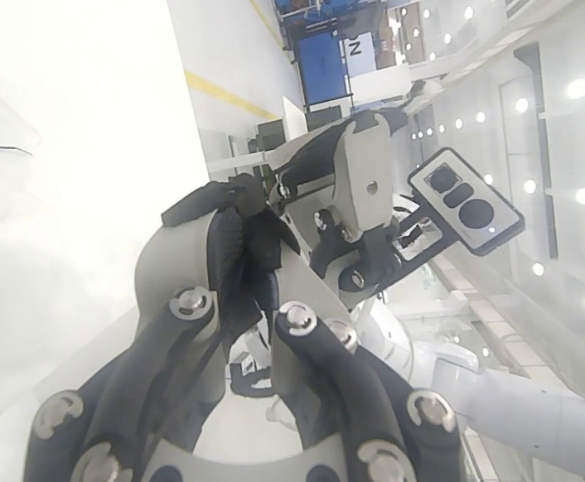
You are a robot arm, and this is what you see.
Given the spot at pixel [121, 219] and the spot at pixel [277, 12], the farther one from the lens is the spot at pixel [277, 12].
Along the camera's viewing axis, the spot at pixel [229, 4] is 318 cm out.
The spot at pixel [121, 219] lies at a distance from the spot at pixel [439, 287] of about 691 cm.
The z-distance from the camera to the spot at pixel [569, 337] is 561 cm.
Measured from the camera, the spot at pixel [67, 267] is 32 cm away.
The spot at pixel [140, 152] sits 45 cm from the camera.
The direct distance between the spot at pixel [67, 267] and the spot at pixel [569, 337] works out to 673 cm.
